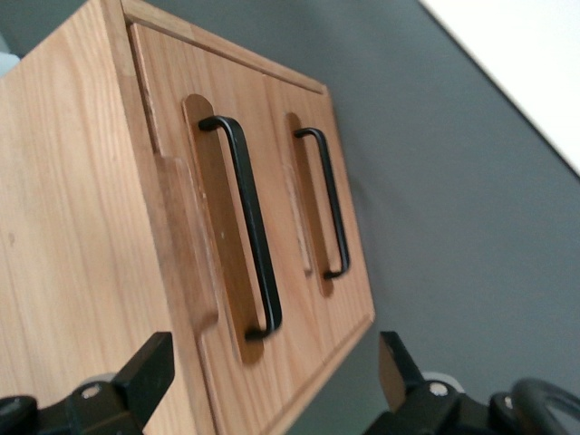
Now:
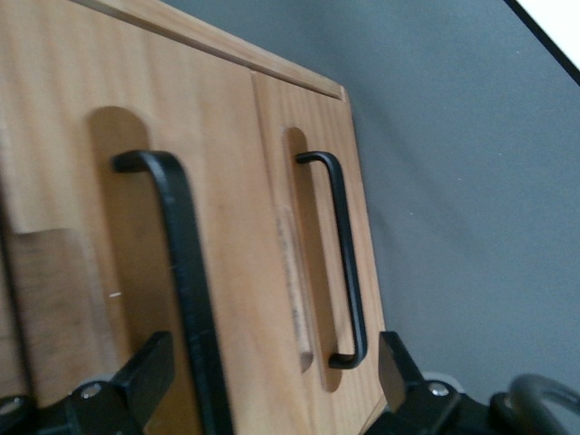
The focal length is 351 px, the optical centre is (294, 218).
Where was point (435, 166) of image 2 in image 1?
[395, 140]
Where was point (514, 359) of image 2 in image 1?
[458, 277]
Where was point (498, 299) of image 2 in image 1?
[445, 234]
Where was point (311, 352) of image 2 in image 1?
[311, 269]
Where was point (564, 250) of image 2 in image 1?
[485, 193]
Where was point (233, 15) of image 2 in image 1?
[235, 32]
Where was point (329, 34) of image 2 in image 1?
[312, 46]
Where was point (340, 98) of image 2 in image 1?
[322, 93]
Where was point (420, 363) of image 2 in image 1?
[392, 292]
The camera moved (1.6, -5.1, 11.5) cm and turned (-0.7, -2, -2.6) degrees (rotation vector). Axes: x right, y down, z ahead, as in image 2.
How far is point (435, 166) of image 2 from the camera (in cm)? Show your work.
Match in image 1: (395, 140)
Lens distortion: small
Corrected for the turn = (395, 140) rotated by (0.7, 2, 2.6) degrees = (412, 140)
Parallax in y = 140 - 166 = -26 px
Pixels from centre = 140 - 218 = -78 px
Depth = (focal length * move down - pixels from centre * move ahead) / parallax = (351 * (-5.1) - (-78) * 11.5) / (-26) = (-1790.1 - (-897)) / (-26) = -893.1 / (-26) = 34.4 cm
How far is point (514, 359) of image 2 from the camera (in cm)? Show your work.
Match in image 1: (458, 277)
Lens distortion: small
Corrected for the turn = (458, 277) rotated by (0.7, 2, 2.6) degrees = (470, 281)
Parallax in y = 281 - 359 = -78 px
Pixels from centre = 281 - 218 = 63 px
Depth = (focal length * move down - pixels from centre * move ahead) / parallax = (351 * (-5.1) - 63 * 11.5) / (-78) = (-1790.1 - 724.5) / (-78) = -2514.6 / (-78) = 32.2 cm
